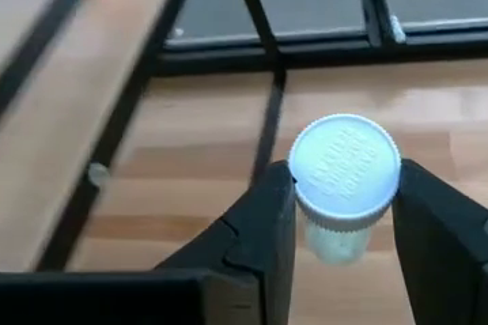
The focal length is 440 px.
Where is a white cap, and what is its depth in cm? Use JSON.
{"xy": [344, 157], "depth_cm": 10.2}
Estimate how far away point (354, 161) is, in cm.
10.2
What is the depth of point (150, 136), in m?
0.340
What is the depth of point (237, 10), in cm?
183.8
